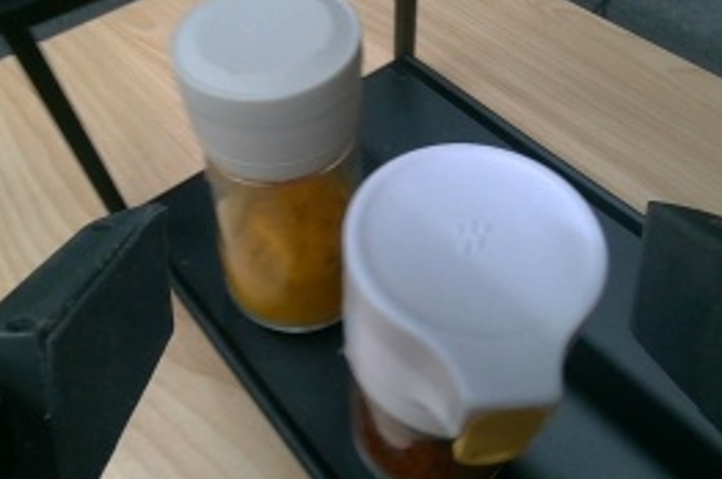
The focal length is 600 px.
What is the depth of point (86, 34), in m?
0.440
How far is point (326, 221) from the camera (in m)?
0.213
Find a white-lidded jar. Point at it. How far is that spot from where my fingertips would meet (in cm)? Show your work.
Where the fingertips would meet: pixel (390, 227), depth ≈ 11.2 cm
White-lidded jar: pixel (268, 37), depth ≈ 17.4 cm
Ahead = object depth − fingertip depth = 17.4 − 11.2 = 6.2 cm
Right of the fingertips ≈ -3.1 cm
Down from the fingertips ≈ -5.2 cm
Straight-line distance = √(ahead² + right² + down²) = √(6.2² + (-3.1)² + (-5.2)²) = 8.7 cm
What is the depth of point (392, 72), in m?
0.376
